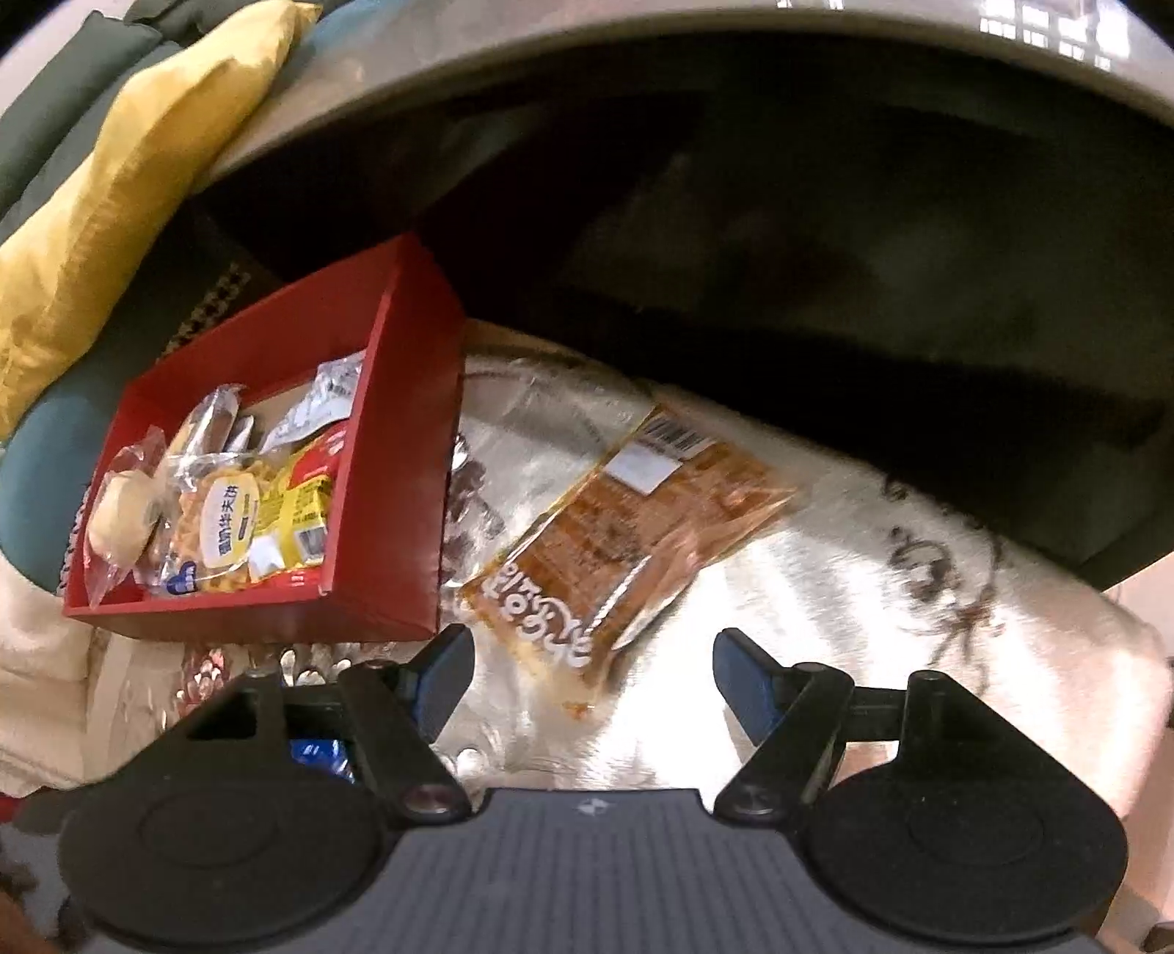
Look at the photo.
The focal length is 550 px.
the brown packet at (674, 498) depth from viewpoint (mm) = 194
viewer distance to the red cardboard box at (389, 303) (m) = 0.22
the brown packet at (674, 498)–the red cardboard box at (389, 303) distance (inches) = 6
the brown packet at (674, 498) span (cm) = 11
